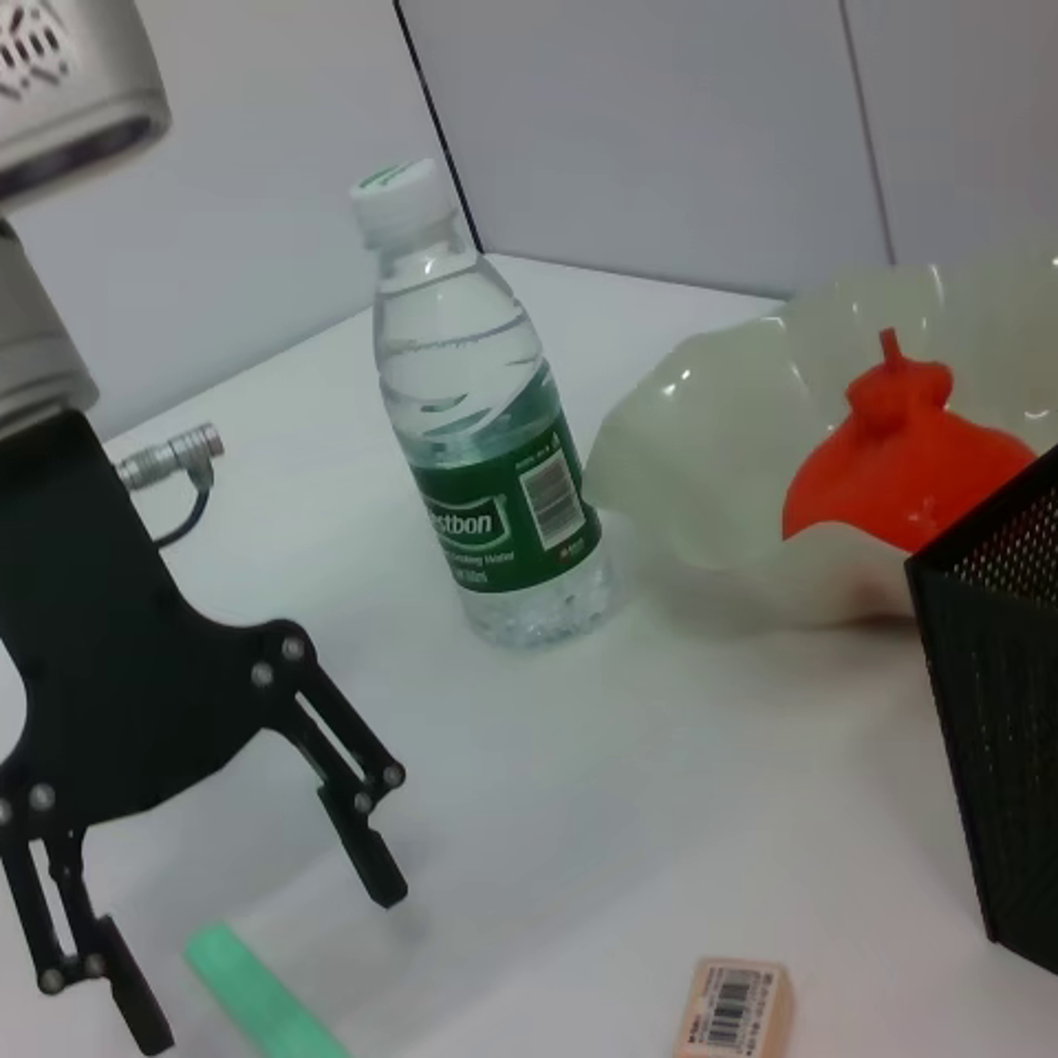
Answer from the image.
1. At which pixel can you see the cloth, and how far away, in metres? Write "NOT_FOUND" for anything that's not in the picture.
NOT_FOUND
